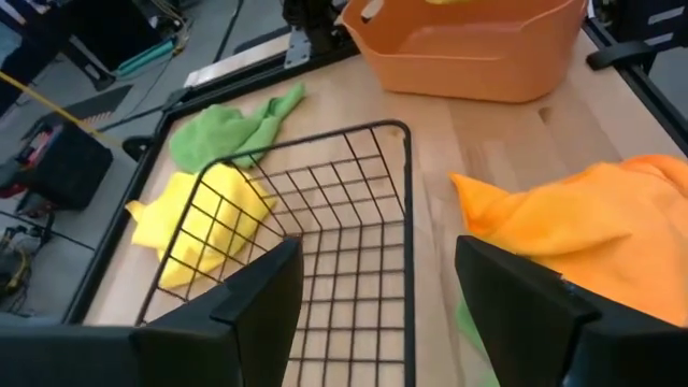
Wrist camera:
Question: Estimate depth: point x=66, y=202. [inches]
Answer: 108.3

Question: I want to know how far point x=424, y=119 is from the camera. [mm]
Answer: 480

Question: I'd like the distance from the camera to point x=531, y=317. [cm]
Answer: 6.9

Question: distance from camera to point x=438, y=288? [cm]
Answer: 33.7

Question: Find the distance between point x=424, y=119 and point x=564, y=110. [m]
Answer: 0.167

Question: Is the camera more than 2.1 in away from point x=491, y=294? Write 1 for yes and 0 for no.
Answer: 1

